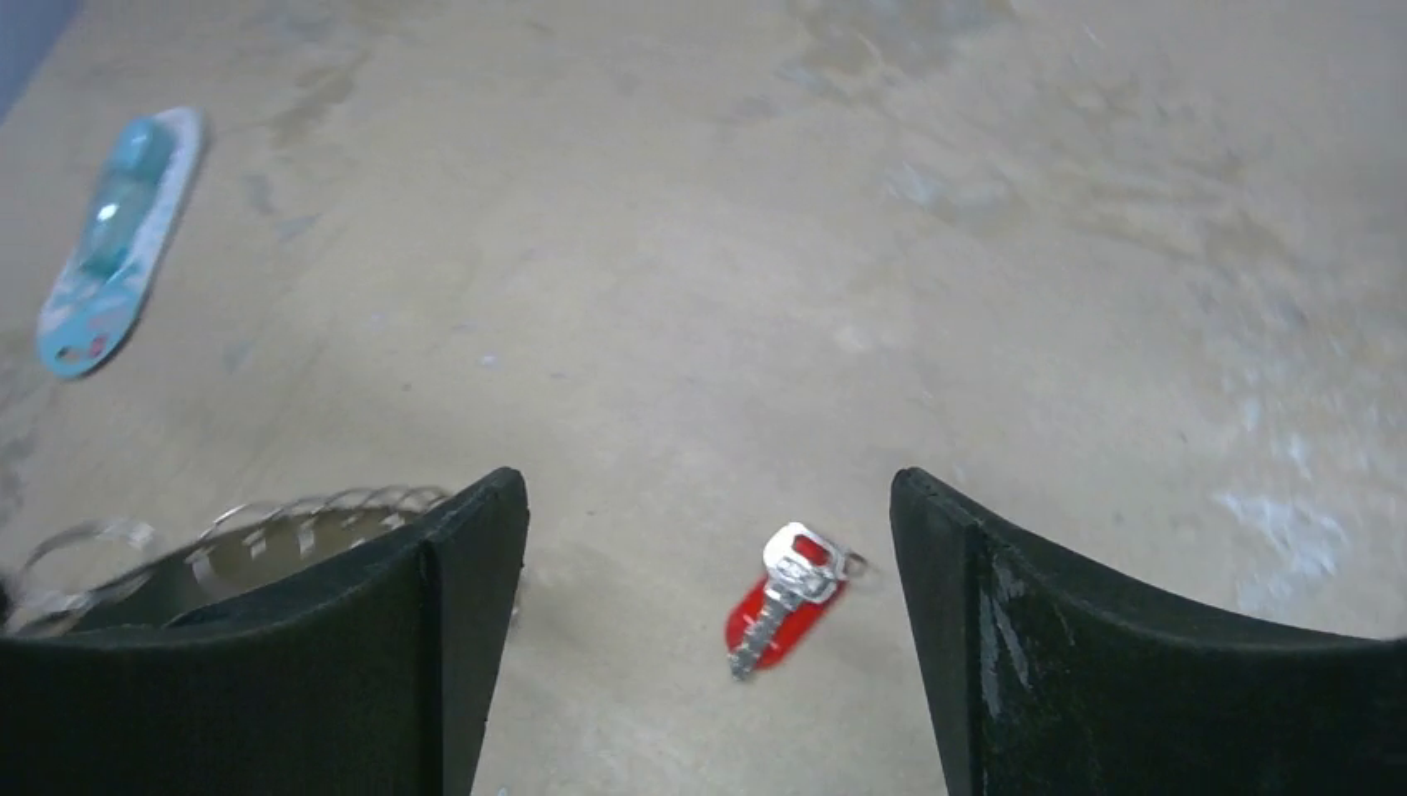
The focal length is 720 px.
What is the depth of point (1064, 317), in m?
0.231
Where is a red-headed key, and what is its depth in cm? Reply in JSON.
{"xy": [793, 596], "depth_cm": 23.3}
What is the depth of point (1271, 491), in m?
0.200
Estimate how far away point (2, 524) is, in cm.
37.2
